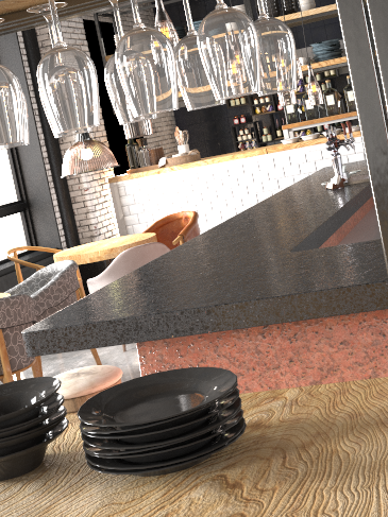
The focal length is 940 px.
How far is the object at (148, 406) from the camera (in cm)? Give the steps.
Endpoints: (79, 419), (235, 385)
Real size ≈ 30.3 cm
Apparent size = √((235 - 79)² + (419 - 385)²) = 160 px
Distance = focal length · real size / apparent size = 940 · 30.3 / 160 = 178.0 cm
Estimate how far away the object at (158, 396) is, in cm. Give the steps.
Endpoints: (79, 416), (236, 380)
Real size ≈ 30.6 cm
Apparent size = √((236 - 79)² + (416 - 380)²) = 161 px
Distance = focal length · real size / apparent size = 940 · 30.6 / 161 = 178.7 cm
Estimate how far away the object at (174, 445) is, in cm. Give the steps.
Endpoints: (87, 454), (244, 421)
Real size ≈ 30.3 cm
Apparent size = √((244 - 87)² + (454 - 421)²) = 160 px
Distance = focal length · real size / apparent size = 940 · 30.3 / 160 = 178.0 cm
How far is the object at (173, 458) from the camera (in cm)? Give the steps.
Endpoints: (88, 464), (245, 429)
Real size ≈ 30.4 cm
Apparent size = √((245 - 88)² + (464 - 429)²) = 161 px
Distance = focal length · real size / apparent size = 940 · 30.4 / 161 = 177.5 cm
